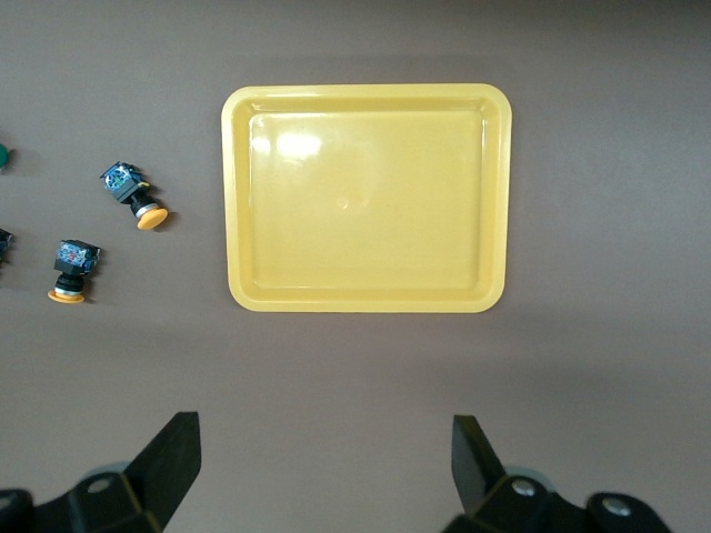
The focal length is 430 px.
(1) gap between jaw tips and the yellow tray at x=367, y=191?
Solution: 40.0 centimeters from the fingertips.
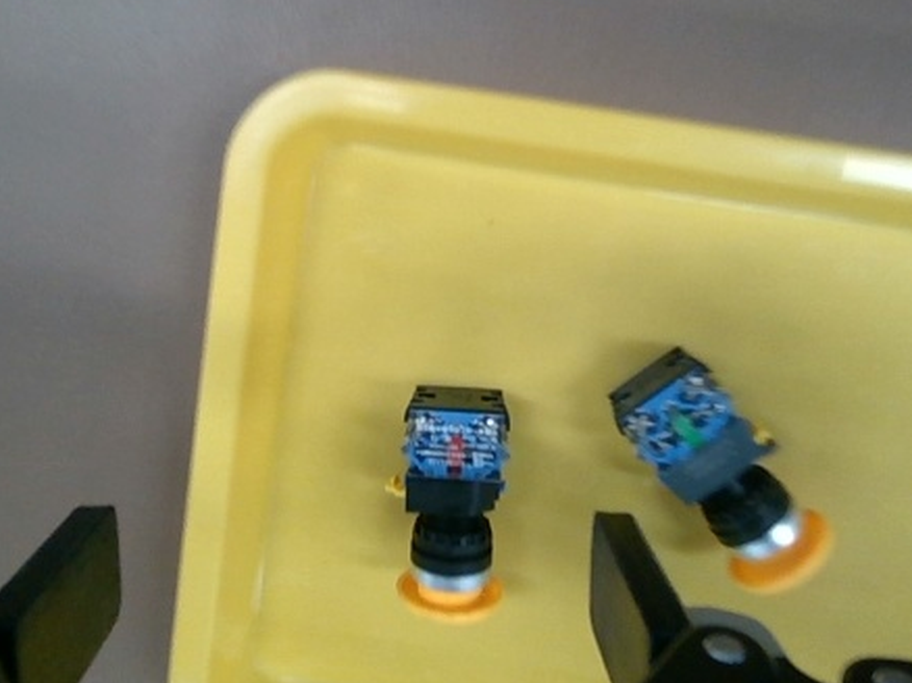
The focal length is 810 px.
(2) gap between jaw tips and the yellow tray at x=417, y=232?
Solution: 14.1 centimeters from the fingertips.
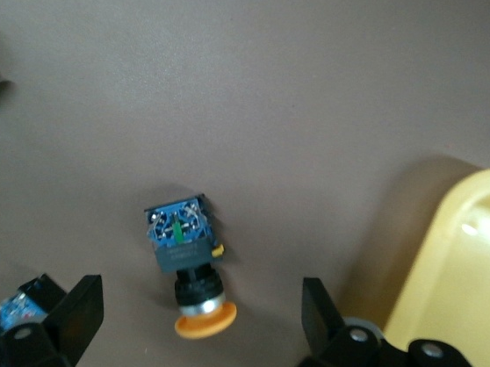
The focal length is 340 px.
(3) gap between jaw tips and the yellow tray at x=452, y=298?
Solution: 16.5 centimeters from the fingertips.
